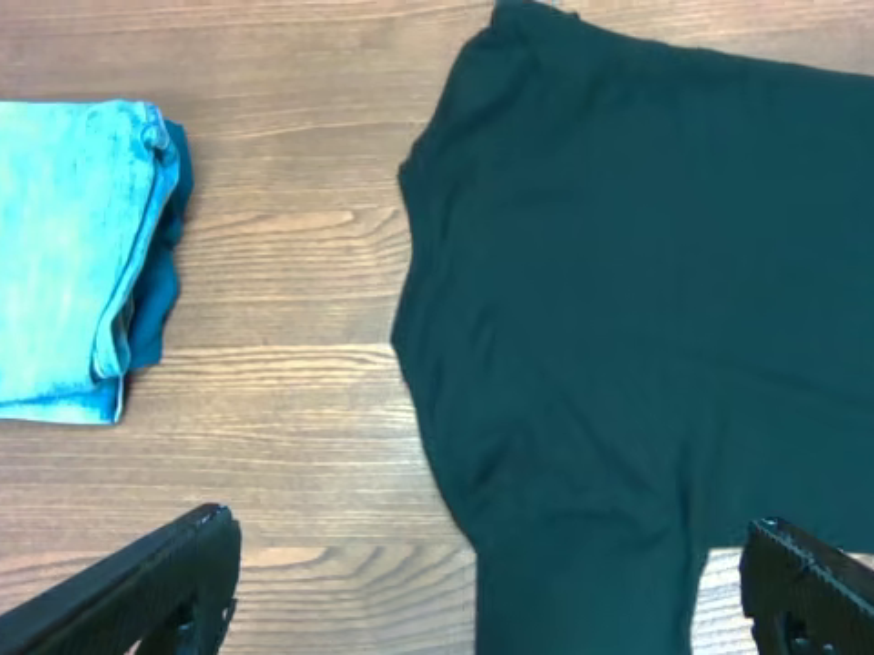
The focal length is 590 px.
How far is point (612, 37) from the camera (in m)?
0.564
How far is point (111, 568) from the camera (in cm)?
6.9
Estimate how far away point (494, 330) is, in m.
0.496
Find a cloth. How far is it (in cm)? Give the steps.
Pixel: (50, 182)
Endpoints: (51, 104), (51, 421)
Apparent span = 421 - 104 = 317 px
True span ≈ 24.1 cm
Distance from the camera = focal length * true span / apparent span = 590 * 24.1 / 317 = 44.9 cm
